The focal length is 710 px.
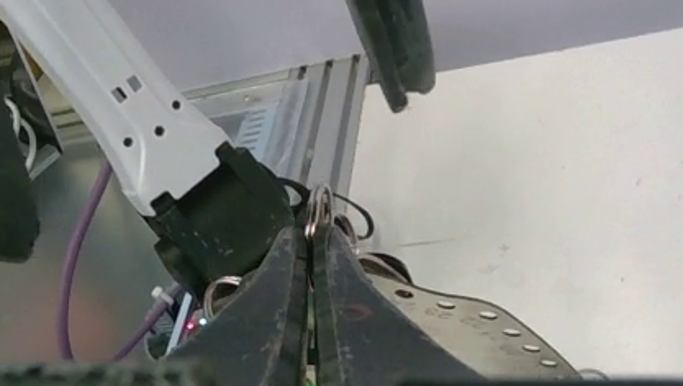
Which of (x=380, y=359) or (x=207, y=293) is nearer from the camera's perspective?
(x=380, y=359)

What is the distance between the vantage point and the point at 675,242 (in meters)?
0.457

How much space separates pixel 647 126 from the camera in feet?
1.749

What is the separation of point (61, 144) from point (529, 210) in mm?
498

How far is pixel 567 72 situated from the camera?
23.82 inches

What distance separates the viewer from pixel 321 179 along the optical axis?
1.993 ft

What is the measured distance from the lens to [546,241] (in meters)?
0.490

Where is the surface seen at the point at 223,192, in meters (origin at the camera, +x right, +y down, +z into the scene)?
(-0.072, -0.001, 0.431)

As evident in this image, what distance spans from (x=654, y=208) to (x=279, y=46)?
0.409 meters

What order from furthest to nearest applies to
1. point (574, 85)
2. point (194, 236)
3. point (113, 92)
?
1. point (574, 85)
2. point (194, 236)
3. point (113, 92)

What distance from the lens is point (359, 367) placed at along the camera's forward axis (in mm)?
78

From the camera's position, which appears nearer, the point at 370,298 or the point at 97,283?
the point at 370,298

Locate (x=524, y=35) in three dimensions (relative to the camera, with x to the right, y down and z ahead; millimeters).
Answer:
(175, -151, 674)

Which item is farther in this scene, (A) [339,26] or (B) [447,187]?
(A) [339,26]

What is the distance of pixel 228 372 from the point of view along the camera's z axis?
0.251 feet

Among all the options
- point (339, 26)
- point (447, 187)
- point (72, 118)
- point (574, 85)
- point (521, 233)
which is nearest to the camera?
point (521, 233)

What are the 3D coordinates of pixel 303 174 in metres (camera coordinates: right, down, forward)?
(-0.034, -0.017, 0.621)

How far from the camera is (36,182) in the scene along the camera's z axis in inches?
29.24

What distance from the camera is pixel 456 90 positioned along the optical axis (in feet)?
2.086

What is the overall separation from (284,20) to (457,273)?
0.345 m

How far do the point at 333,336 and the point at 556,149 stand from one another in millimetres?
489

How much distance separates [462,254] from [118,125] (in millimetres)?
251

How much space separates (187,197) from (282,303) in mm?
334
